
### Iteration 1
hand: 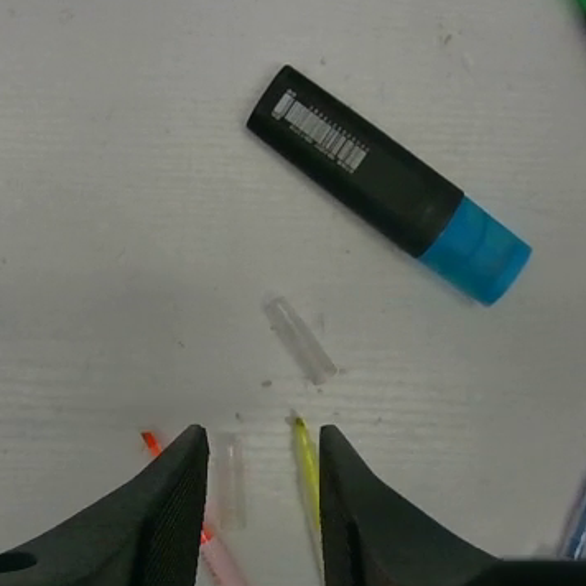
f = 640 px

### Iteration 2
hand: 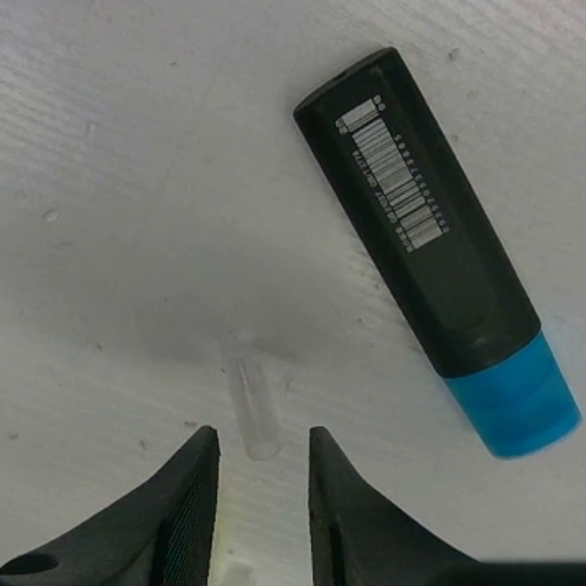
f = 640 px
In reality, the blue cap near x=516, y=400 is 1.0 inches wide.
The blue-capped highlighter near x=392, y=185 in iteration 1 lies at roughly 8.3 inches from the camera.
